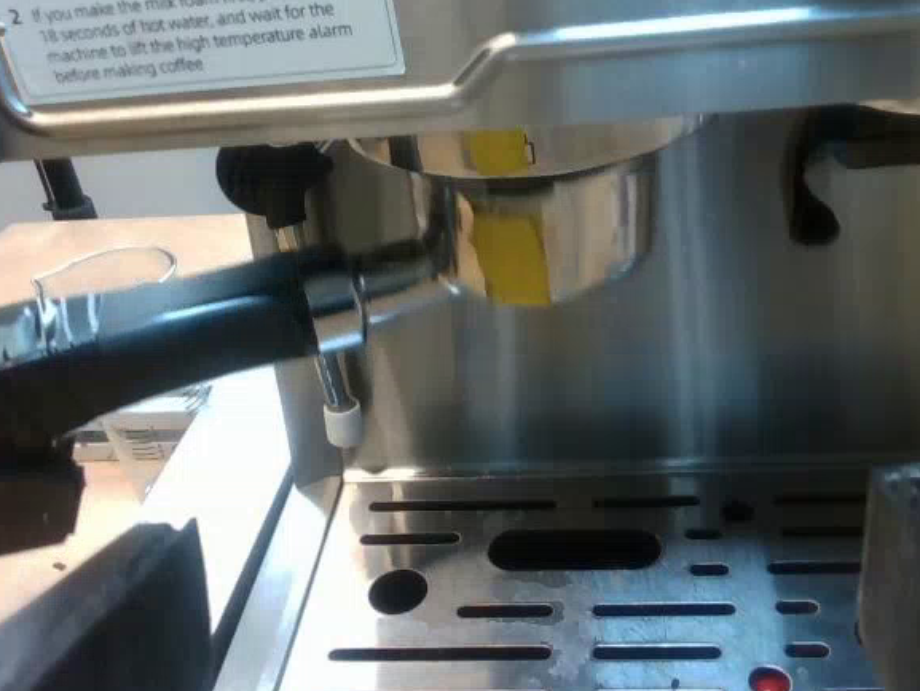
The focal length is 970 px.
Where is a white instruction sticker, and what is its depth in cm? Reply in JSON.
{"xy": [198, 19], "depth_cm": 16.7}
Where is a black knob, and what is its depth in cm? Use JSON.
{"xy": [271, 177], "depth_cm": 28.7}
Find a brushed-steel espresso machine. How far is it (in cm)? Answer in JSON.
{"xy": [694, 329], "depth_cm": 32.3}
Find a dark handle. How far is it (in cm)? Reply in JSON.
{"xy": [184, 329], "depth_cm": 22.4}
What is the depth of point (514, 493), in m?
0.344
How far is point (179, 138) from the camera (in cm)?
17.9
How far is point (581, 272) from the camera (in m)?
0.237
